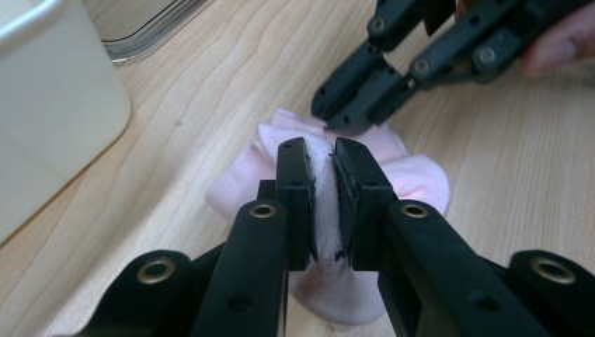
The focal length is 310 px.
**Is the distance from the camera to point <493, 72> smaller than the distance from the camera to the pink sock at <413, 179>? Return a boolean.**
true

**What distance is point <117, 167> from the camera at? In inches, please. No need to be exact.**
roughly 6 in

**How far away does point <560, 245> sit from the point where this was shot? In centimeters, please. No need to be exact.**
roughly 16 cm

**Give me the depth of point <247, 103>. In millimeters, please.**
roughly 182 mm

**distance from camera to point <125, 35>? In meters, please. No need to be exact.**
roughly 0.19 m

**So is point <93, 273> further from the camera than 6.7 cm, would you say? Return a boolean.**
true

